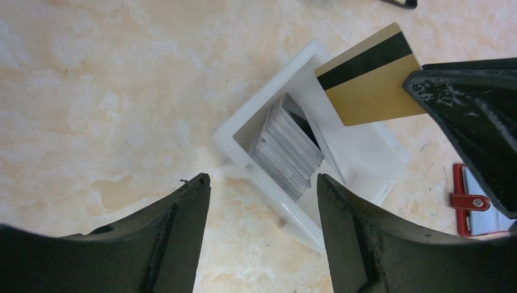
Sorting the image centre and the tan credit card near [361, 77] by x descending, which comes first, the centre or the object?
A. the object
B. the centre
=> A
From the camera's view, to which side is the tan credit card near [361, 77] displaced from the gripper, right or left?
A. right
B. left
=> A
